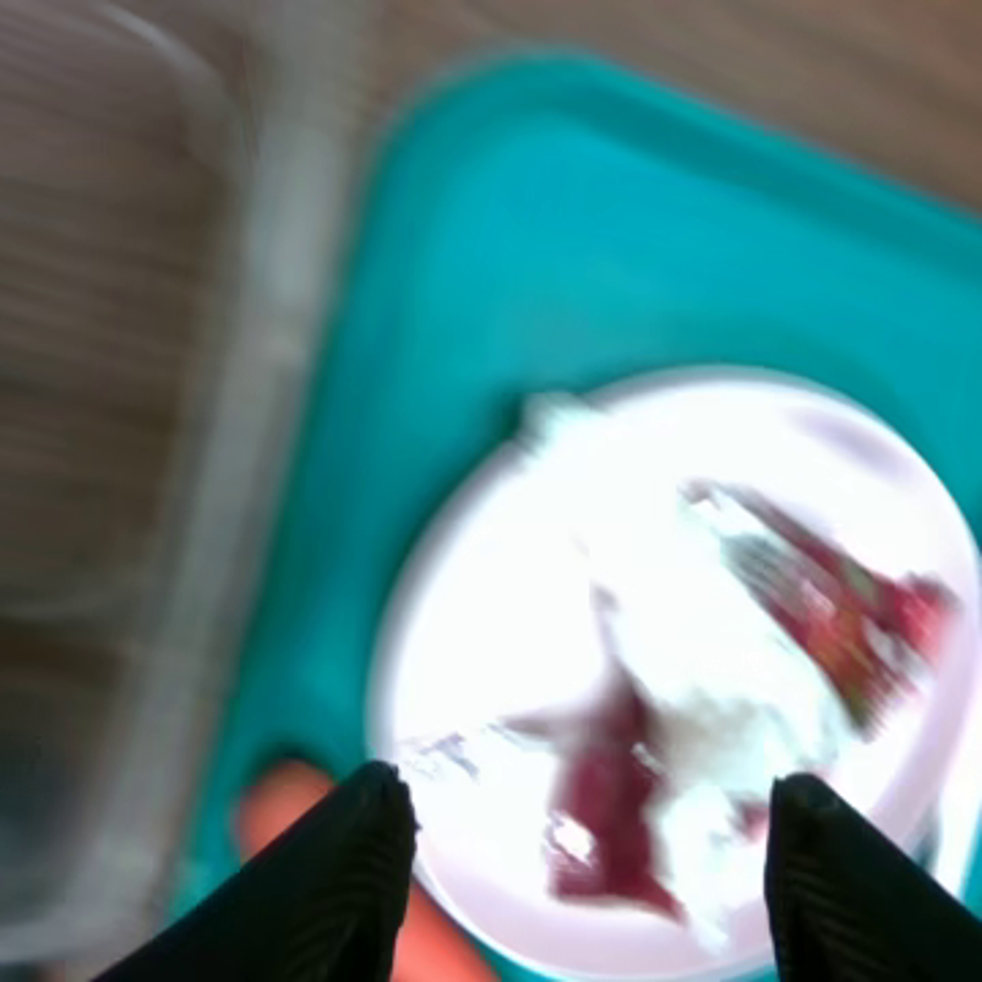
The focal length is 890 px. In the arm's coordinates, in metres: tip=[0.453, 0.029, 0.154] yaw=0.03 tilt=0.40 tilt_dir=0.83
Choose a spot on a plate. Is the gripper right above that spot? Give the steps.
Plate: pixel (489, 650)
Spot straight below the gripper: (435, 536)
Error right in the picture ≈ 0.017 m
Error up in the picture ≈ -0.038 m
Picture right, in the arm's axes = (cos(yaw), sin(yaw)) = (cos(0.03), sin(0.03)) = (1.000, 0.030)
Picture up, in the arm's axes = (-sin(yaw), cos(yaw)) = (-0.030, 1.000)
Move = error right * picture right + error up * picture up = 0.017 * (1.000, 0.030) + (-0.038) * (-0.030, 1.000) = (0.018, -0.037) m
New position = tip + move = (0.453, 0.029) + (0.018, -0.037) = (0.471, -0.008) m
Length of the move = sqrt(0.018^2 + (-0.037)^2) = 0.041 m
Lined up (within 0.02 m)? 0.041 >= 0.02, so no
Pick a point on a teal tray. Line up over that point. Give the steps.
Teal tray: pixel (609, 235)
Spot straight below the gripper: (435, 536)
Error right in the picture ≈ 0.050 m
Error up in the picture ≈ 0.078 m
Picture right, in the arm's axes = (cos(yaw), sin(yaw)) = (cos(0.03), sin(0.03)) = (1.000, 0.030)
Picture up, in the arm's axes = (-sin(yaw), cos(yaw)) = (-0.030, 1.000)
Move = error right * picture right + error up * picture up = 0.050 * (1.000, 0.030) + 0.078 * (-0.030, 1.000) = (0.048, 0.080) m
New position = tip + move = (0.453, 0.029) + (0.048, 0.080) = (0.501, 0.109) m
Length of the move = sqrt(0.048^2 + 0.080^2) = 0.093 m
Lined up already (within 0.02 m)? 0.093 >= 0.02, so no
